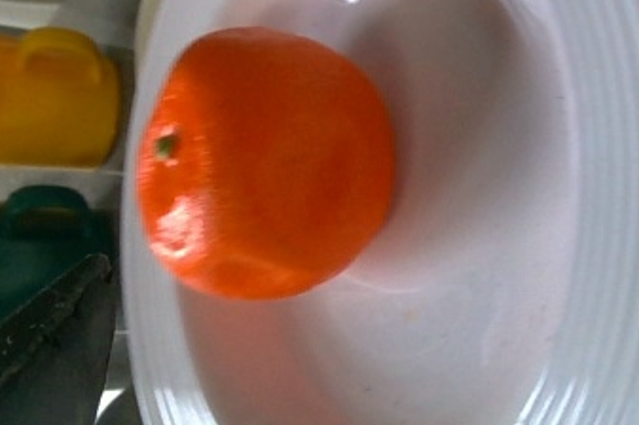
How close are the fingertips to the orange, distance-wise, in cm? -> 8.2 cm
